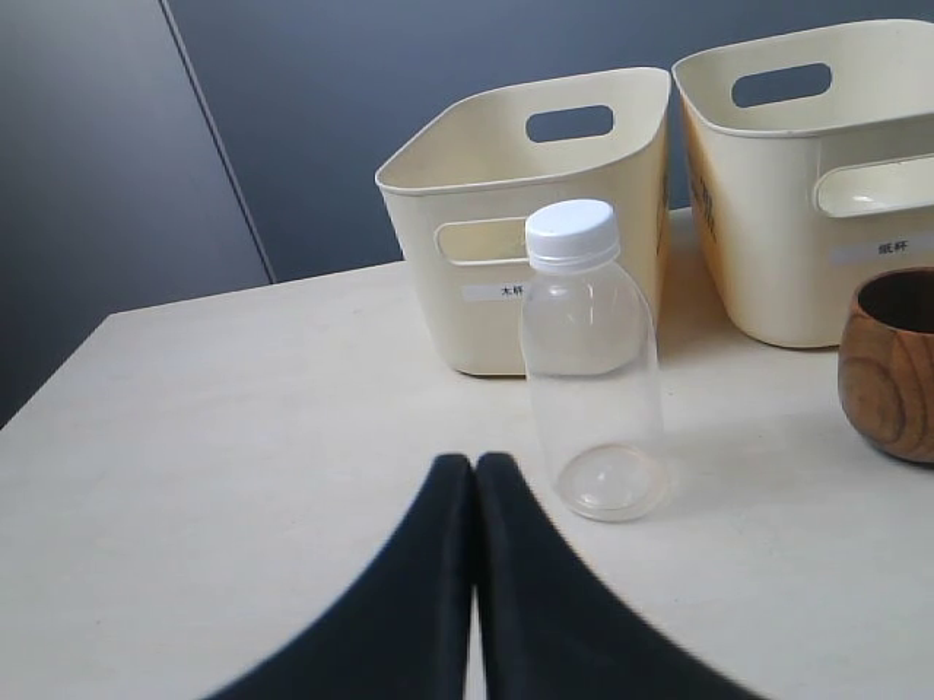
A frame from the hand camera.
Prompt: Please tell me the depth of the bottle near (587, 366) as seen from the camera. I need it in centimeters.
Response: 32.7 cm

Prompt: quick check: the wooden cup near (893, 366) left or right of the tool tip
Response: Right

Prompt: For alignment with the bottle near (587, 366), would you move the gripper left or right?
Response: Right

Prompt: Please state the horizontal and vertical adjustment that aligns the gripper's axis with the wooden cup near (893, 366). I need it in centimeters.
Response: 19.5 cm right, 6.6 cm down

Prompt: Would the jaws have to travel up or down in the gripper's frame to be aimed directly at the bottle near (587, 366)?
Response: Down

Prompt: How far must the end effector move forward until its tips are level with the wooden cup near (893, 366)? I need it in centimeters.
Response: 20.2 cm

